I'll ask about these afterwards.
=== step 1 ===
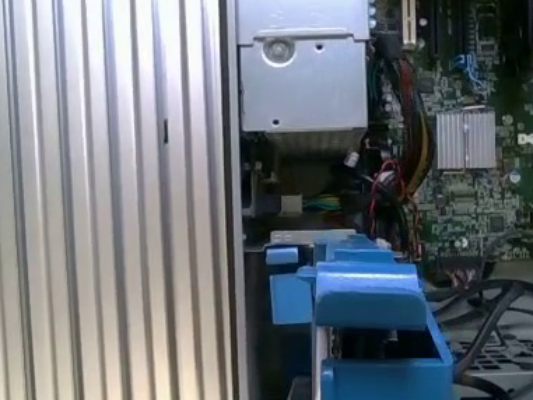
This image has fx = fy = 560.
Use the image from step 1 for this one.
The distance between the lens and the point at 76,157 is 445 mm.
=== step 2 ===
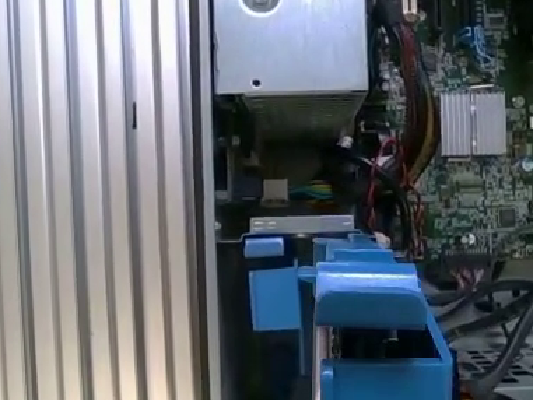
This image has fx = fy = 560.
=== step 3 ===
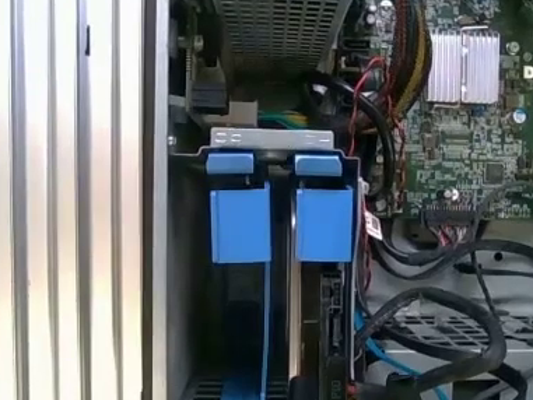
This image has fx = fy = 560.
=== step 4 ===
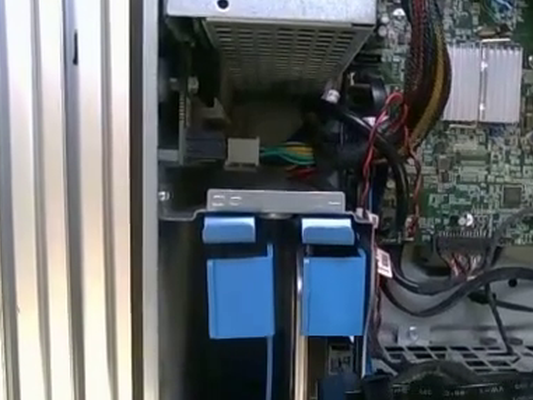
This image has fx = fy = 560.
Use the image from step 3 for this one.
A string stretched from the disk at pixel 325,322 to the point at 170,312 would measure 56 mm.
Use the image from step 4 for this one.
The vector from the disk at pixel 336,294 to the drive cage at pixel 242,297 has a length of 30 mm.
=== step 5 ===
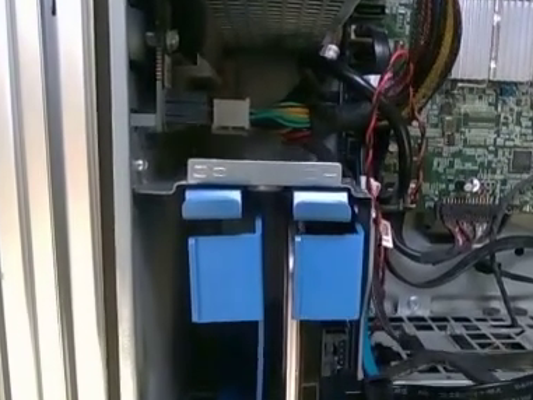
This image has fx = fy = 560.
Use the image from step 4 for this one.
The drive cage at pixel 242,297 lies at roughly 177 mm from the camera.
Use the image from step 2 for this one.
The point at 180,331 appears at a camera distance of 384 mm.
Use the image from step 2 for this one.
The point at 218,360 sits 221 mm from the camera.
